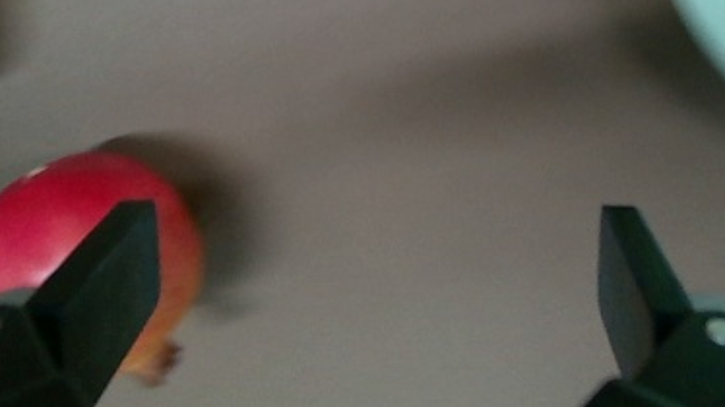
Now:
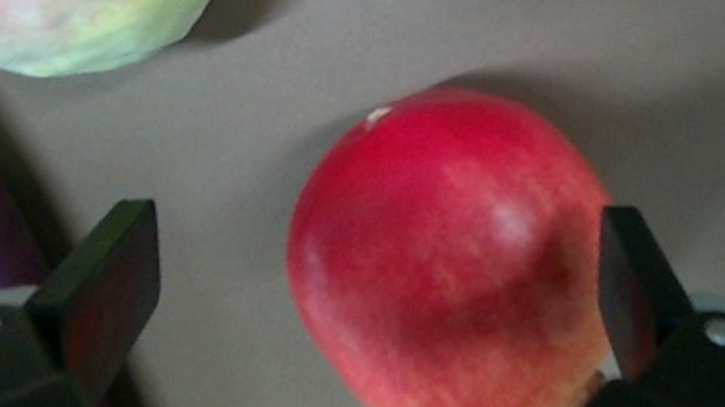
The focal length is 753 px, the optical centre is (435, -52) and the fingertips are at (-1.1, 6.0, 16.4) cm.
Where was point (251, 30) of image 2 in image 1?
out of view
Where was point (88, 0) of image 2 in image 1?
out of view
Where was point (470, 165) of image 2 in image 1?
[71, 219]
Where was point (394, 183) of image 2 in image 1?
[22, 226]
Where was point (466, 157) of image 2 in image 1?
[69, 214]
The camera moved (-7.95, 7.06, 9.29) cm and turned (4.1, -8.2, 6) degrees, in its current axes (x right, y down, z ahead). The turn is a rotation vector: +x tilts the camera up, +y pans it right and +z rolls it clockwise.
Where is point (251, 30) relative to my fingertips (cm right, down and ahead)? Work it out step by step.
In image 1: out of view, so can't triangulate
Depth ≈ 22.2 cm
Right of the camera = (x − centre x) × depth / focal length = (251 − 435) × 22.2 / 753 = -5.4 cm
Down from the camera = (y − centre y) × depth / focal length = (30 − (-52)) × 22.2 / 753 = 2.4 cm
Offset = (right, down, depth) − fingertips = (-5.4, 2.4, 22.2) − (-1.1, 6.0, 16.4) = (-4.3, -3.6, 5.8) cm
Would closing now pinch that exact spot? no
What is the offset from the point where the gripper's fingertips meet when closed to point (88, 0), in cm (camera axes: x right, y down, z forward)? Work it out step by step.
In image 1: out of view, so can't triangulate
Depth ≈ 16.2 cm
Right of the camera = (x − centre x) × depth / focal length = (88 − 435) × 16.2 / 753 = -7.5 cm
Down from the camera = (y − centre y) × depth / focal length = (0 − (-52)) × 16.2 / 753 = 1.1 cm
Offset = (right, down, depth) − fingertips = (-7.5, 1.1, 16.2) − (-1.1, 6.0, 16.4) = (-6.4, -4.9, -0.2) cm
Would closing now pinch that exact spot? no
